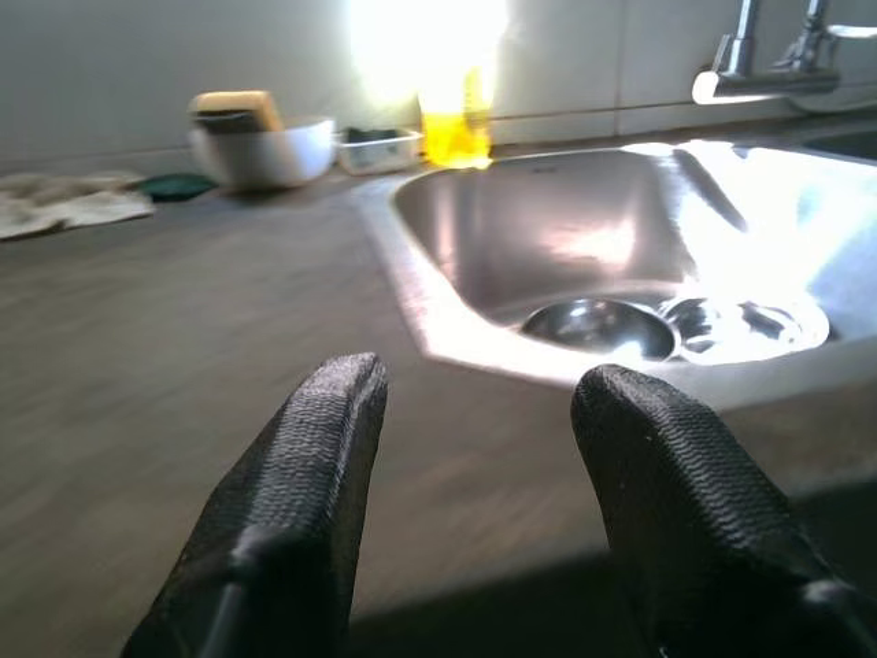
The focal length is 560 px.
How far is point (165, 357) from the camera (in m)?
0.248
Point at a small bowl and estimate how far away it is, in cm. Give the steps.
Location: (613, 328)
Edge pixels: (535, 312), (676, 342)
Size in pixels = √((676 − 535)² + (342 − 312)²) = 144 px
Actual size ≈ 14.2 cm
Depth = focal length × actual size ÷ size in pixels = 560 × 14.2 ÷ 144 = 55.2 cm
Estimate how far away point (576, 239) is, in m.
0.675
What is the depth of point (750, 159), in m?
0.608
